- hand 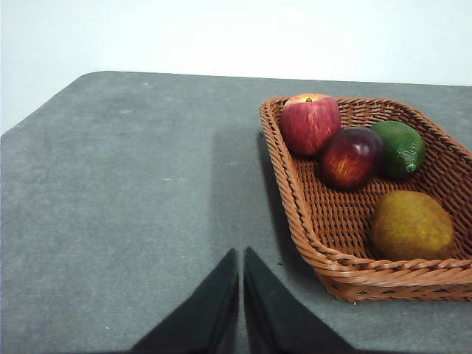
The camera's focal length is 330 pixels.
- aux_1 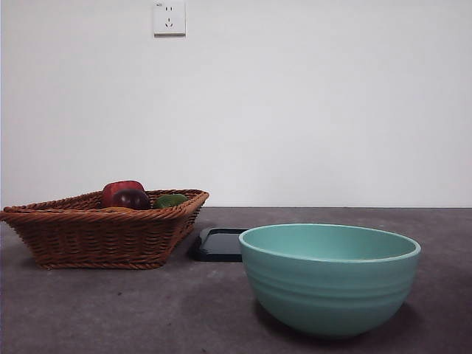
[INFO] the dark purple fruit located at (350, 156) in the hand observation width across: 2.3 inches
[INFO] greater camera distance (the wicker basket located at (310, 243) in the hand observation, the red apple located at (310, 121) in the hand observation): The red apple
